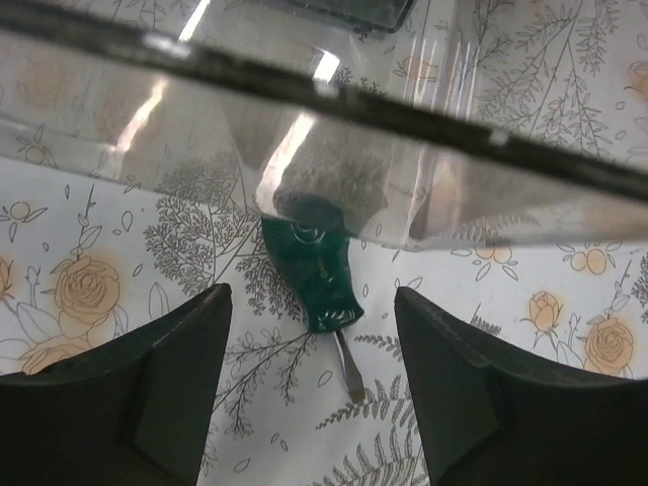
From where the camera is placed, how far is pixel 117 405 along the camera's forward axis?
0.066m

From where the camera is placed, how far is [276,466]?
174 mm

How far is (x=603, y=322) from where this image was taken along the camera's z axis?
199 mm

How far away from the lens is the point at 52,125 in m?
0.170

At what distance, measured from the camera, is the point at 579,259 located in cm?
19.9

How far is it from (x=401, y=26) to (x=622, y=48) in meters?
0.123

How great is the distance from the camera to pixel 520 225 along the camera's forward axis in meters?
0.196

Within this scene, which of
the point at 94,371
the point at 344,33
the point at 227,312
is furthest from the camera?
the point at 344,33

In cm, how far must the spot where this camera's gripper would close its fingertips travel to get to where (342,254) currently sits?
2.9

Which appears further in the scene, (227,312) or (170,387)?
(227,312)

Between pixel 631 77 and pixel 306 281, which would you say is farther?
pixel 631 77

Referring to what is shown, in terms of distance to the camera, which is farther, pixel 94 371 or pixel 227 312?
pixel 227 312

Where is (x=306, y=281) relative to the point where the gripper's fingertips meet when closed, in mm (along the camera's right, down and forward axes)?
(-3, -4, 10)

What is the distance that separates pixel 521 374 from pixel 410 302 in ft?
0.189

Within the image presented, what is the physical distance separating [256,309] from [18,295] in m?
0.100

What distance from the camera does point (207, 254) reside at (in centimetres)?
17.6

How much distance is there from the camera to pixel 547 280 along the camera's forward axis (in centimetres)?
19.6

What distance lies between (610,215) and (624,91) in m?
0.068

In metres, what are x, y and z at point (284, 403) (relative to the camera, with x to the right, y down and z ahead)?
(-0.014, 0.070, 0.176)

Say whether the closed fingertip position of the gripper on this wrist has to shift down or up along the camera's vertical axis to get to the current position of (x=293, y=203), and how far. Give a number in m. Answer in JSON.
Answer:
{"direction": "up", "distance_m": 0.038}

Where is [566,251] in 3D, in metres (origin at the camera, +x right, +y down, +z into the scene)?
(0.126, 0.002, 0.198)

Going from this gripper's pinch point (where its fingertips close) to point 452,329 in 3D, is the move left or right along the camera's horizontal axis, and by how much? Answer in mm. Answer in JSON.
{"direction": "right", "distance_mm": 35}

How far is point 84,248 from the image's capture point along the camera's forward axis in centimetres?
17.0

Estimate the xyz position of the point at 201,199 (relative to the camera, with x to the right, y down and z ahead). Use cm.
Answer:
(-5.1, -2.1, 17.7)

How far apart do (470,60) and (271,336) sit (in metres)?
0.167

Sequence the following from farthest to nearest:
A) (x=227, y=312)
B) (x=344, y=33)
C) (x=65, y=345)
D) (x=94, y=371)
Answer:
1. (x=344, y=33)
2. (x=65, y=345)
3. (x=227, y=312)
4. (x=94, y=371)

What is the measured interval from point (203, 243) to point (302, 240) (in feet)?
0.161
